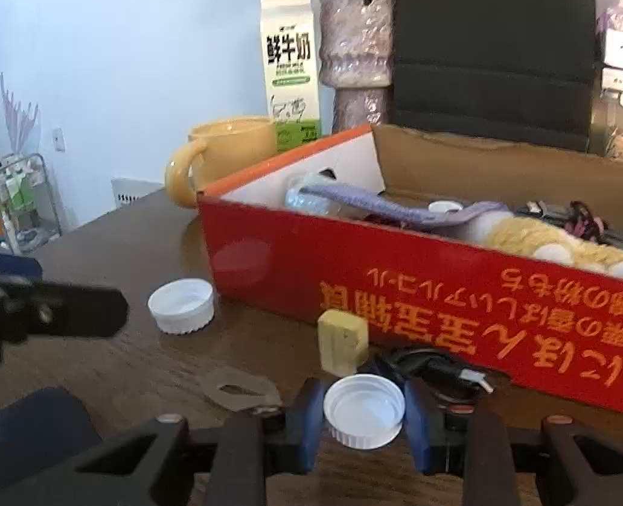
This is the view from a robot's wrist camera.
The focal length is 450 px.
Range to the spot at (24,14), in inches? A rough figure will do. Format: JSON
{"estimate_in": 52}
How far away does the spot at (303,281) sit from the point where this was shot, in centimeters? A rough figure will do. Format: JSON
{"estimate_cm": 24}
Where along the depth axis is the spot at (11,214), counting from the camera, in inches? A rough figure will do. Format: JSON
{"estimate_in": 58}
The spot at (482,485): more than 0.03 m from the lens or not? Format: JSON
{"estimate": true}
